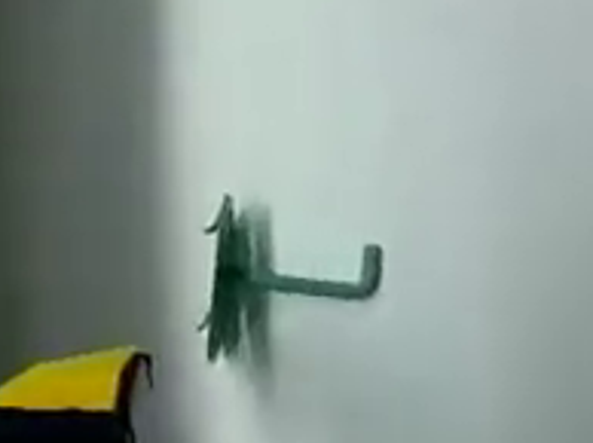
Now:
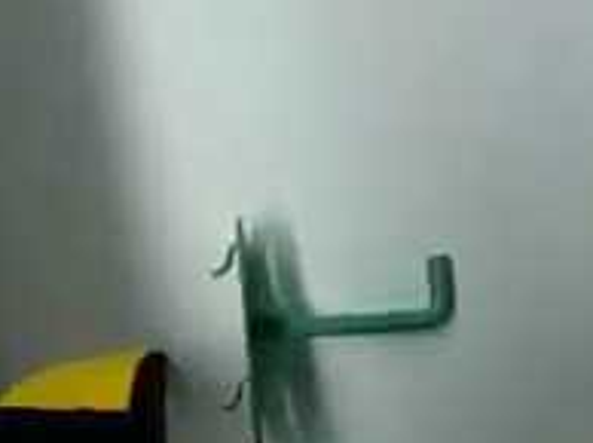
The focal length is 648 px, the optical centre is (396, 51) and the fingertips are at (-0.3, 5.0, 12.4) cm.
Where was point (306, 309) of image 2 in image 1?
[269, 269]
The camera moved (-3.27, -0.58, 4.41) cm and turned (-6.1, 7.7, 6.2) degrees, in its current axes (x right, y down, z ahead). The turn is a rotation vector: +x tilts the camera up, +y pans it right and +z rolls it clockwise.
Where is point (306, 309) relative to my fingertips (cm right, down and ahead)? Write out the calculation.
In image 1: (269, 269)
Lens distortion: noticeable, but triangulation still works here
Without the rotation = (269, 269) rotated by (6.1, -7.7, -6.2) degrees = (202, 218)
Disparity in x = 202 - 306 = -104 px
Pixels from centre = 202 - 396 = -194 px
Depth = (focal length * move right - pixels from centre * move ahead) / disparity = (648 * (-3.27) - (-194) * 4.41) / (-104) = (-2118.96 - (-855.54)) / (-104) = -1263.42 / (-104) = 12.1 cm
Right of the camera ≈ -1.8 cm
Down from the camera ≈ 5.1 cm
Offset = (right, down, depth) - fingertips = (-1.8, 5.1, 12.1) - (-0.3, 5.0, 12.4) = (-1.5, 0.1, -0.3) cm
Between the fingers? yes
